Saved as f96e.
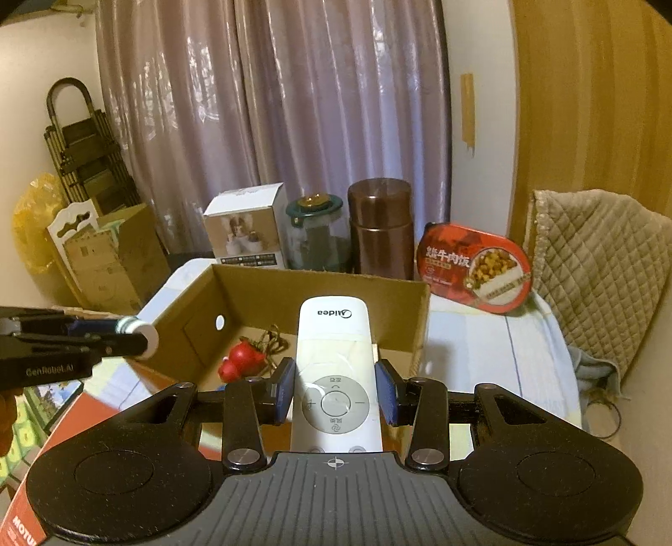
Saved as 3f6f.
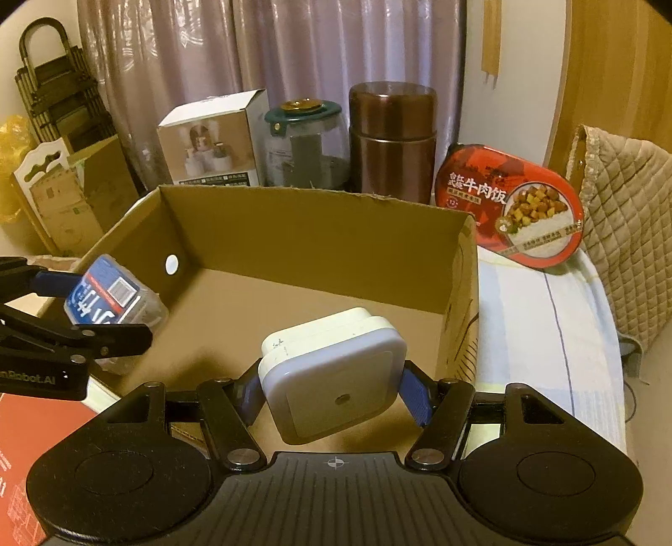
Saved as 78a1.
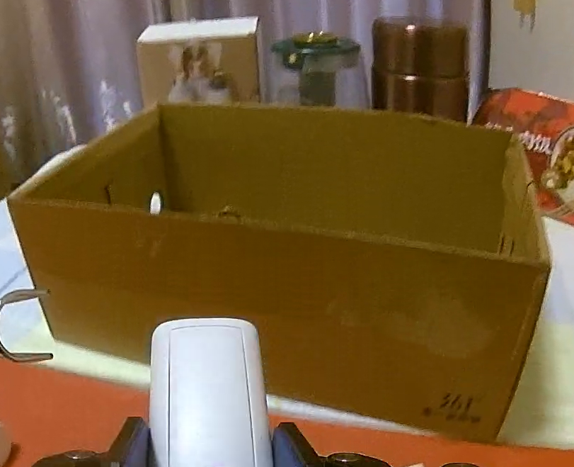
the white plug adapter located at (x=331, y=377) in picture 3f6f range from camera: 4.1 in
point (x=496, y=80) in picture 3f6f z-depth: 22.2 in
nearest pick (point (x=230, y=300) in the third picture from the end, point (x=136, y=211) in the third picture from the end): point (x=230, y=300) in the third picture from the end
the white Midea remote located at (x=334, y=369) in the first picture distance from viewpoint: 5.3 in
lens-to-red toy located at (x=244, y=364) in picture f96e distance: 16.8 in
